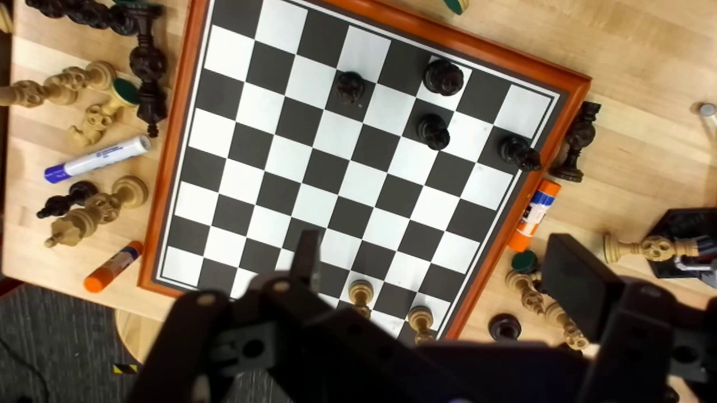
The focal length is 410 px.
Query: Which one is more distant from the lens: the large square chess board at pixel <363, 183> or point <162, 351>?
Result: Looks like the large square chess board at pixel <363, 183>.
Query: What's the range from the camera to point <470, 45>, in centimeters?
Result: Its depth is about 37.4 centimeters.
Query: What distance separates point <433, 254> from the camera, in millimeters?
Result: It's about 443 millimeters away.
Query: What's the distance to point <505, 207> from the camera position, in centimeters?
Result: Roughly 42.2 centimeters from the viewpoint.
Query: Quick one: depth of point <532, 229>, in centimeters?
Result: It's about 42.9 centimeters away.
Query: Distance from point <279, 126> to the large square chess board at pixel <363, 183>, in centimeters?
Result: Close to 10.0 centimeters.
